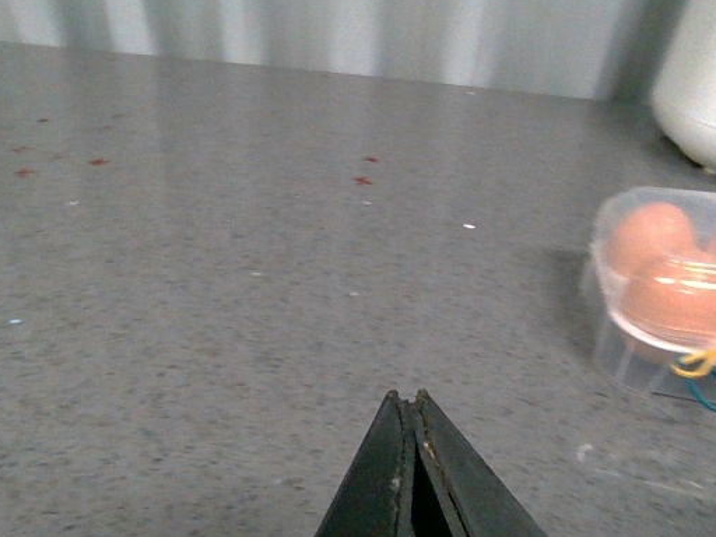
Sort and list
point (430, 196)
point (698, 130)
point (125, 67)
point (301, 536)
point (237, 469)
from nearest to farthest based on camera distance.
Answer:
point (301, 536)
point (237, 469)
point (430, 196)
point (698, 130)
point (125, 67)

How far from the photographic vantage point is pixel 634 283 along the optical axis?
0.255 metres

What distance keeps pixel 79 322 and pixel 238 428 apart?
110 millimetres

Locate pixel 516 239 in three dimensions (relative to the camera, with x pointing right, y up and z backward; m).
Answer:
(0.107, 0.019, -0.378)

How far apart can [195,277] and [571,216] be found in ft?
0.896

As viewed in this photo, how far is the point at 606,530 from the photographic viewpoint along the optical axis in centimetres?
19.6

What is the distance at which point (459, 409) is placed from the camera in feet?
0.792

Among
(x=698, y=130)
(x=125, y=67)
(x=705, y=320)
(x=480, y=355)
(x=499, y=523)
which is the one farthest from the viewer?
(x=125, y=67)

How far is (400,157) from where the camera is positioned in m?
0.495

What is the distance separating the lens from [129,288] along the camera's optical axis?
300 mm

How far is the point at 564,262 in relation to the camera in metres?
0.356

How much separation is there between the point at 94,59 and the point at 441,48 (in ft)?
1.469

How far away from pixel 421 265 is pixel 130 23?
61.6cm

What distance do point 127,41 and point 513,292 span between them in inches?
26.40

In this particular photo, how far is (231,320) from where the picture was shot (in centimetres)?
28.3

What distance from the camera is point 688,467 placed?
22.2 cm

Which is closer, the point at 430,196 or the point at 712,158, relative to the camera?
the point at 430,196

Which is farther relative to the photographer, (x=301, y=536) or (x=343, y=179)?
(x=343, y=179)

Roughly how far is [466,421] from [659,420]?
0.087m

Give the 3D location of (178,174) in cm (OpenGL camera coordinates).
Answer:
(-14.0, 7.3, -43.5)

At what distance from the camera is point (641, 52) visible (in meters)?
0.685

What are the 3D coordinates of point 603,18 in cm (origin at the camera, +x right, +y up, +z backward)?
(29.0, 29.4, -67.2)

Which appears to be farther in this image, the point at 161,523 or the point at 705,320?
the point at 705,320
